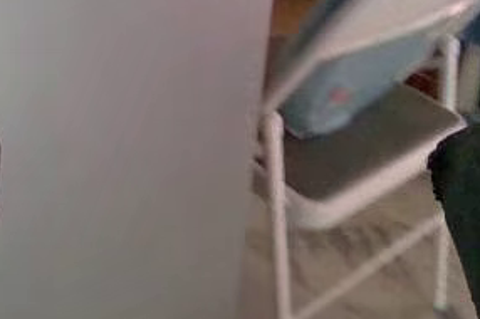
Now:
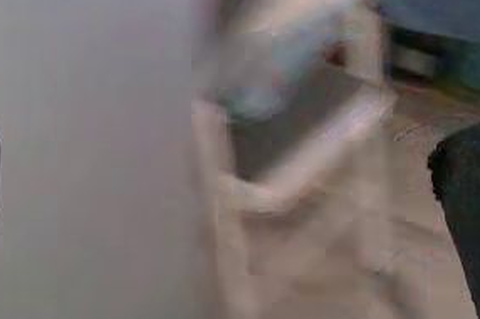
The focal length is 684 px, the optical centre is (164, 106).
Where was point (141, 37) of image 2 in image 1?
[197, 41]
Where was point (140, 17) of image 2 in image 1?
[197, 22]
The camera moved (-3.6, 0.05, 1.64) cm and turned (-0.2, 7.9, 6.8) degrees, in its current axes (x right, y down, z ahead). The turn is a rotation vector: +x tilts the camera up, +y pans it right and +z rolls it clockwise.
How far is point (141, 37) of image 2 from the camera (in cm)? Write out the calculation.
In image 1: (197, 41)
Lens distortion: small
With the camera's turn undone = (197, 41) rotated by (0.2, -7.9, -6.8) degrees = (95, 40)
Shift in x = 95 - 141 = -46 px
Pixels from centre = 95 - 164 = -69 px
Depth = (focal length × move right - pixels from centre × move ahead) / shift = (684 × (-3.6) - (-69) × 1.64) / (-46) = (-2462.4 - (-113.16)) / (-46) = -2349.24 / (-46) = 51.1 cm
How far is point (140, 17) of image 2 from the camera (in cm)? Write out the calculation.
In image 1: (197, 22)
Lens distortion: small
With the camera's turn undone = (197, 22) rotated by (0.2, -7.9, -6.8) degrees = (92, 22)
Shift in x = 92 - 140 = -48 px
Pixels from centre = 92 - 164 = -72 px
Depth = (focal length × move right - pixels from centre × move ahead) / shift = (684 × (-3.6) - (-72) × 1.64) / (-48) = (-2462.4 - (-118.08)) / (-48) = -2344.32 / (-48) = 48.8 cm
